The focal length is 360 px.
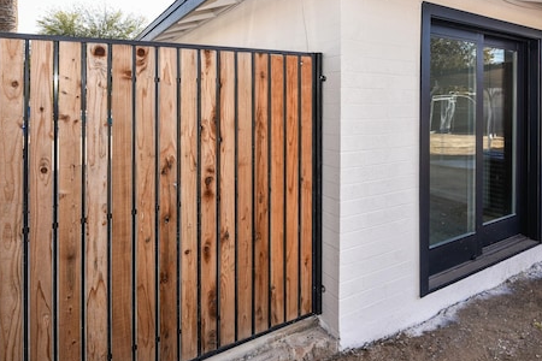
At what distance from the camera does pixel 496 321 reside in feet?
9.33

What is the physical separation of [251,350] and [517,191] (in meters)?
3.22

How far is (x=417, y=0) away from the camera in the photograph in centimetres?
250

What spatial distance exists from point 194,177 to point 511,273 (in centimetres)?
324

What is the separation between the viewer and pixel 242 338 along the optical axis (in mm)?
2323

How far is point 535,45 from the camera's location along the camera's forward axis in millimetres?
3513

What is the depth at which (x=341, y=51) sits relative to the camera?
220 centimetres

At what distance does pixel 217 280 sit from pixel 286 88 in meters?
1.26

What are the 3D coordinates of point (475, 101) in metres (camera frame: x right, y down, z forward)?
(1.81, -0.70, 3.12)

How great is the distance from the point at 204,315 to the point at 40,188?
112 centimetres

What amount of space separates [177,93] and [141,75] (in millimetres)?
205

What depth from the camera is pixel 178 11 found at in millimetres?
3757

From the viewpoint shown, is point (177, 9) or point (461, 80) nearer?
point (461, 80)

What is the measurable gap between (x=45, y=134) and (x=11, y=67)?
318 mm

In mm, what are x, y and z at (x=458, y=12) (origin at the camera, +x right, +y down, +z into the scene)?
(1491, -1340, 2752)

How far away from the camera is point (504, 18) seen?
313 centimetres

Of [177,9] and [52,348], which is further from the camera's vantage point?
[177,9]

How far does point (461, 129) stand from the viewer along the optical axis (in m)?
3.08

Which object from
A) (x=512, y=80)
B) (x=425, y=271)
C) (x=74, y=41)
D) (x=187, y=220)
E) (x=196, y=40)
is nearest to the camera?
(x=74, y=41)

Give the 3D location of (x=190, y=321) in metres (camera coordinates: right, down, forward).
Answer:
(-0.46, 0.80, 2.15)

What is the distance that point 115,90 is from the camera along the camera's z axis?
1800 mm

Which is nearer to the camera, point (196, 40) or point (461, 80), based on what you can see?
point (461, 80)

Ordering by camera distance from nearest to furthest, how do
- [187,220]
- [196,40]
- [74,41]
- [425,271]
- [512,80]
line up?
[74,41]
[187,220]
[425,271]
[512,80]
[196,40]
